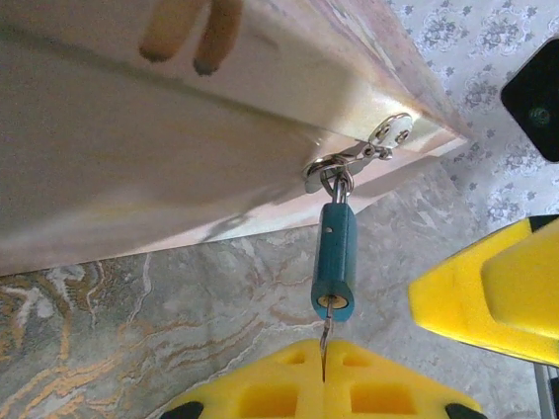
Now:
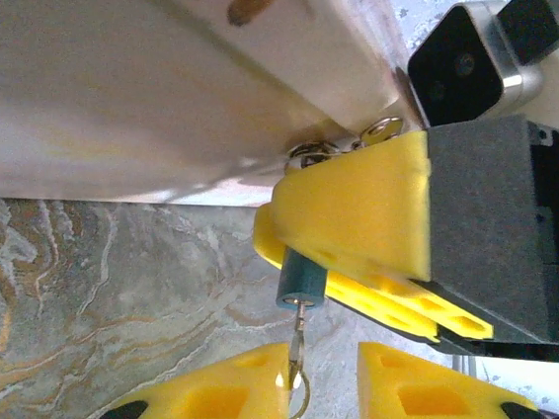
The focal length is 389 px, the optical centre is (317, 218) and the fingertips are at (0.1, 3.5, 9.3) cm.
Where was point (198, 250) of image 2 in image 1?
[234, 258]
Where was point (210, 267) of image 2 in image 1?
[249, 272]
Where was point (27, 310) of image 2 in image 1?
[82, 322]
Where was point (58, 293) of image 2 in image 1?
[108, 305]
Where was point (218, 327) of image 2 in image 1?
[265, 328]
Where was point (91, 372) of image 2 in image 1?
[146, 374]
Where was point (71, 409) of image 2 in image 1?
[132, 409]
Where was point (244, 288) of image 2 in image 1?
[286, 289]
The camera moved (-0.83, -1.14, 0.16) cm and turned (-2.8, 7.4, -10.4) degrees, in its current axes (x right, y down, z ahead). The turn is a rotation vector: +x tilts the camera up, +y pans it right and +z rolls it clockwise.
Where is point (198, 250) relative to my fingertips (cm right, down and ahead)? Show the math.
Match in image 1: (234, 258)
Lens distortion: small
Without the rotation = (234, 258) rotated by (2.8, -7.4, 10.4) degrees = (176, 219)
Shift in y = 219 - 250 = -31 px
Pixels from centre = 219 - 218 = 1 px
Depth = (focal length * move down - pixels from centre * move ahead) / shift = (389 * (-1.14) - 1 * 0.16) / (-31) = (-443.46 - 0.16) / (-31) = -443.62 / (-31) = 14.3 cm
Right of the camera = (x - centre x) * depth / focal length = (198 - 317) * 14.3 / 389 = -4.4 cm
Down from the camera = (y - centre y) * depth / focal length = (250 - 218) * 14.3 / 389 = 1.2 cm
From the fingertips = (right, down, depth) - fingertips = (-4.4, 1.2, 14.3) - (0.1, 3.5, 9.3) = (-4.5, -2.3, 5.0) cm
Between the fingers? no
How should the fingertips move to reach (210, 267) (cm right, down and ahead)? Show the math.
Match in image 1: (249, 272)
Lens distortion: small
Without the rotation = (249, 272) rotated by (2.8, -7.4, 10.4) degrees = (189, 236)
Shift in y = 236 - 267 = -31 px
Pixels from centre = 236 - 218 = 18 px
Depth = (focal length * move down - pixels from centre * move ahead) / shift = (389 * (-1.14) - 18 * 0.16) / (-31) = (-443.46 - 2.88) / (-31) = -446.34 / (-31) = 14.4 cm
Right of the camera = (x - centre x) * depth / focal length = (210 - 317) * 14.4 / 389 = -4.0 cm
Down from the camera = (y - centre y) * depth / focal length = (267 - 218) * 14.4 / 389 = 1.8 cm
From the fingertips = (right, down, depth) - fingertips = (-4.0, 1.8, 14.4) - (0.1, 3.5, 9.3) = (-4.1, -1.7, 5.1) cm
Between the fingers? no
